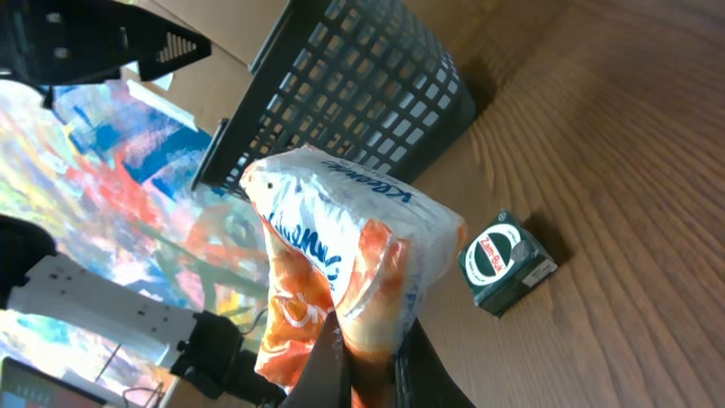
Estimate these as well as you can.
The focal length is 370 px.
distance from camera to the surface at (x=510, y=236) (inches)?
Approx. 11.4 inches.

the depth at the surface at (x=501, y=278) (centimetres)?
Approx. 27.5 centimetres.

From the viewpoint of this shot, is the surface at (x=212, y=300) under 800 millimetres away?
No.

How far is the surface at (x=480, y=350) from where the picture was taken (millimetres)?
Approx. 287 millimetres.

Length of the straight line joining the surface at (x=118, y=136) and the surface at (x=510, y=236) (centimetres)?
Approx. 105.5 centimetres.

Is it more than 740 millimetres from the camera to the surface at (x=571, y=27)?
No.

